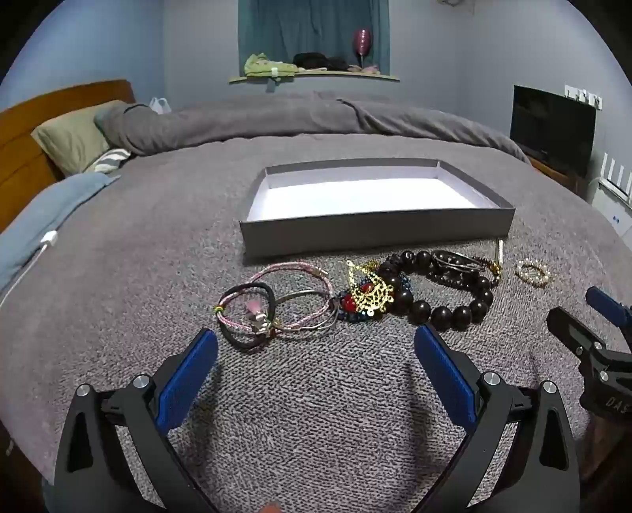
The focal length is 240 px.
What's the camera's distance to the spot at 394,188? 335 mm.
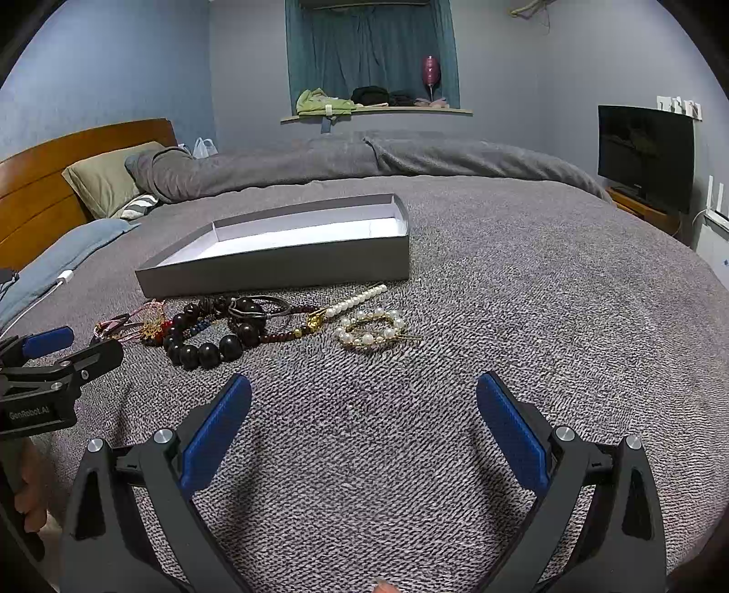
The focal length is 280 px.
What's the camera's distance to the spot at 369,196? 372 mm.
